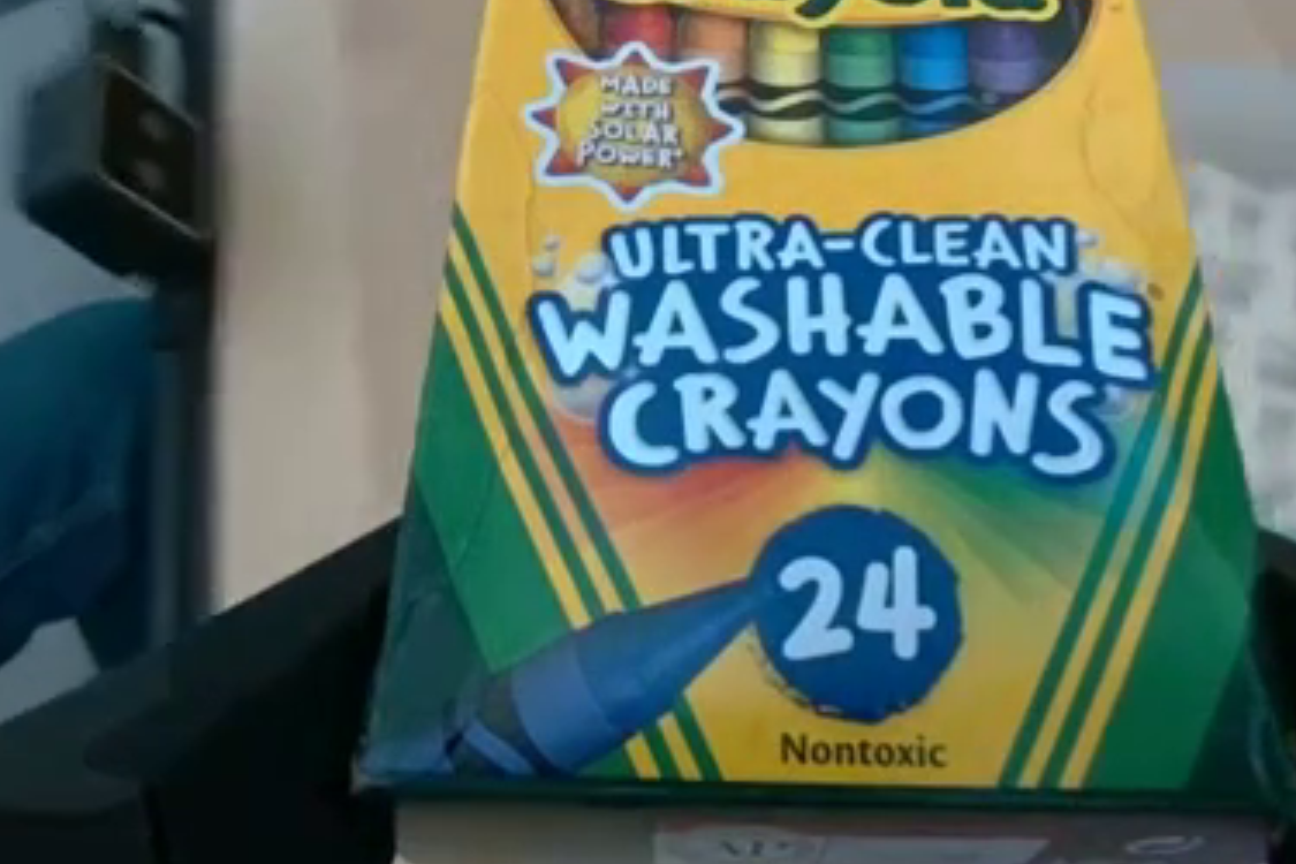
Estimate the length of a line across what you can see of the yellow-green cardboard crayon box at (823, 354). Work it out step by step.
True span ~ 6.4 cm
Edges: (434, 345), (1214, 365)
Apparent span = sqrt((1214 - 434)**2 + (365 - 345)**2) = 780 px
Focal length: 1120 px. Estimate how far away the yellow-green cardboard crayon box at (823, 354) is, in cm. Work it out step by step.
Depth = focal length * true span / apparent span = 1120 * 6.4 / 780 = 9.2 cm
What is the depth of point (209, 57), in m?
0.368
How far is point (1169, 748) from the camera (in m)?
0.075
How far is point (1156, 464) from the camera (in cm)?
8.6
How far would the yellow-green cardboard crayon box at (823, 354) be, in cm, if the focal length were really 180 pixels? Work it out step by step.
Depth = focal length * true span / apparent span = 180 * 6.4 / 780 = 1.5 cm
